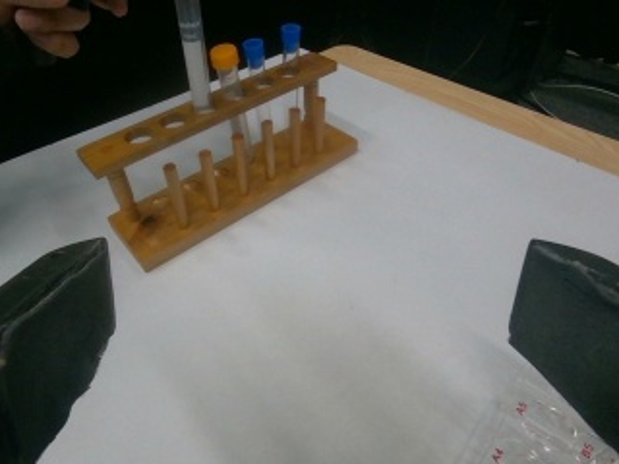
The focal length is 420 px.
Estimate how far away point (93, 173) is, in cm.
29.4
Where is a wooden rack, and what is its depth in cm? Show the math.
Pixel: (161, 225)
Opposite edges: (120, 206), (323, 110)
Size in pixels = √((323 - 120)² + (206 - 110)²) = 225 px
Physical size ≈ 19.8 cm
Depth = focal length × physical size / size in pixels = 420 × 19.8 / 225 = 37.0 cm
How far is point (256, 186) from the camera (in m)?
0.38
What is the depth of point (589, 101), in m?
1.65
